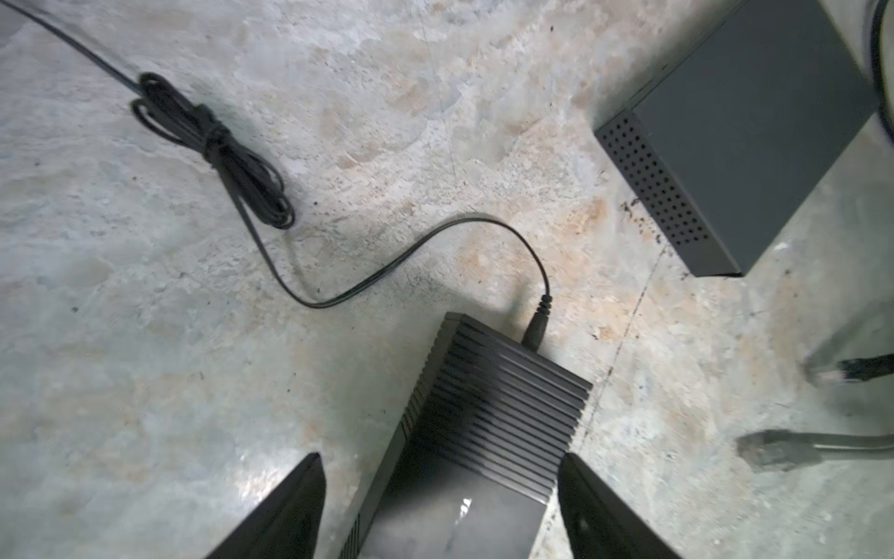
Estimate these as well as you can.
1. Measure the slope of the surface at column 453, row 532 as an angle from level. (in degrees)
1
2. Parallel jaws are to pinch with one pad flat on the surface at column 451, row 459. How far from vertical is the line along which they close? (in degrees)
3
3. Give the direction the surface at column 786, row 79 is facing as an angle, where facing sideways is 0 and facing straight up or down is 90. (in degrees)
90
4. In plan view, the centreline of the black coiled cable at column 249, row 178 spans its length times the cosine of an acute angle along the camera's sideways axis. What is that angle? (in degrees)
39
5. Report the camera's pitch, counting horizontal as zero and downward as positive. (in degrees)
76
